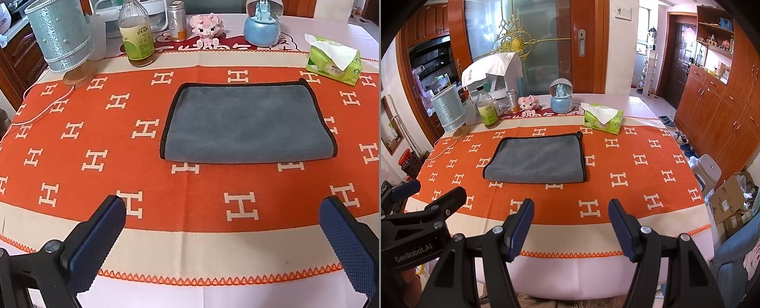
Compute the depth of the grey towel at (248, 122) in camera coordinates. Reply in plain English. Around 40.0 cm.
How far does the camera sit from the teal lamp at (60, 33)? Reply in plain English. Roughly 40.0 cm.
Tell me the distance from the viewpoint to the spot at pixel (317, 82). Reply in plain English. About 45.4 cm from the camera.
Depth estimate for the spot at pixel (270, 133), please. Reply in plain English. I'd estimate 37.7 cm.
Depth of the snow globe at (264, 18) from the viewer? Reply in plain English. 49.4 cm, roughly.
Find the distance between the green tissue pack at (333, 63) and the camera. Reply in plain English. Roughly 41.2 cm from the viewpoint.
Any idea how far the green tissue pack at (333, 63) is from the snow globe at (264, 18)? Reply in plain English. My estimate is 21.4 cm.
